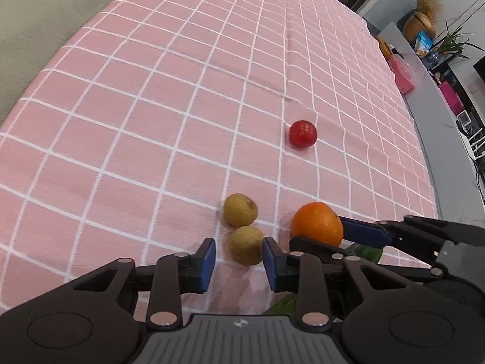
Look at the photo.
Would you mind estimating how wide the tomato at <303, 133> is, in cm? 3.2 cm.
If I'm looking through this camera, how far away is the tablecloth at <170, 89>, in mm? 223 mm.
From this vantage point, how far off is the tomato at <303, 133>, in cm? 24.7 cm.
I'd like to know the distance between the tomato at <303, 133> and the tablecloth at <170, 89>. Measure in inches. 5.3 in.
